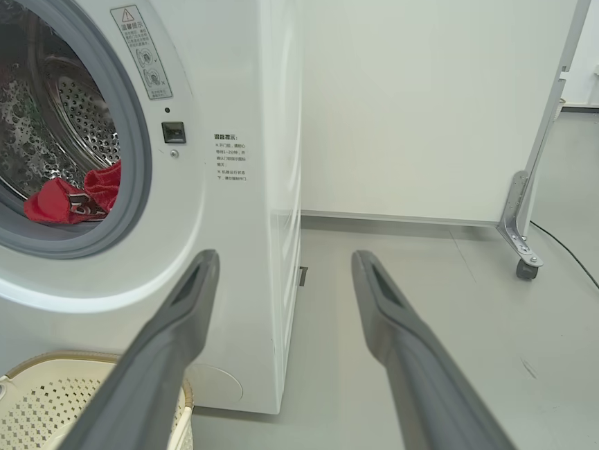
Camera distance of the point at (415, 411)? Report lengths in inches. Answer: 2.5
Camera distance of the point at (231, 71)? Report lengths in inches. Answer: 10.4
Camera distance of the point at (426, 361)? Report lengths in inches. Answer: 2.8
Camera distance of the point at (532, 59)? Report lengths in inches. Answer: 29.1
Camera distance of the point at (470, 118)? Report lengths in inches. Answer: 32.1
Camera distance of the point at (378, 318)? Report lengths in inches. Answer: 3.3
